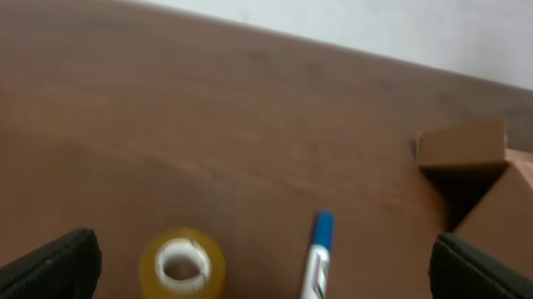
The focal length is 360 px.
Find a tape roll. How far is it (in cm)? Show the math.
Location: (182, 261)
Edge pixels: (139, 274), (224, 274)
Size in pixels = 224 - 139 = 85 px
Real size ~ 5.4 cm
Depth = focal length * real size / size in pixels = 360 * 5.4 / 85 = 22.9 cm
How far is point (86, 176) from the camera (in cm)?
29.3
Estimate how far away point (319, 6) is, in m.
0.552
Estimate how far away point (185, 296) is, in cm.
21.4
